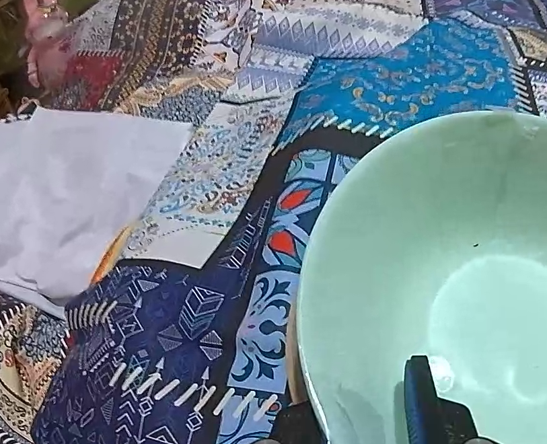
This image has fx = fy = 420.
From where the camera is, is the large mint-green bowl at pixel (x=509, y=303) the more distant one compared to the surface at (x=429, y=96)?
no
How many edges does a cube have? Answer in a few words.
Twelve edges
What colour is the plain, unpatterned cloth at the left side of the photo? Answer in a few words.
White
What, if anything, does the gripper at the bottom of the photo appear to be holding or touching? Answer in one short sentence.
It appears to be gripping the rim of a pale green bowl.
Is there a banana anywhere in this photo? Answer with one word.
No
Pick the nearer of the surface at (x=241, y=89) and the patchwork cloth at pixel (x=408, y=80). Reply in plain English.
Of the surface at (x=241, y=89) and the patchwork cloth at pixel (x=408, y=80), the lower depth value goes to the patchwork cloth at pixel (x=408, y=80).
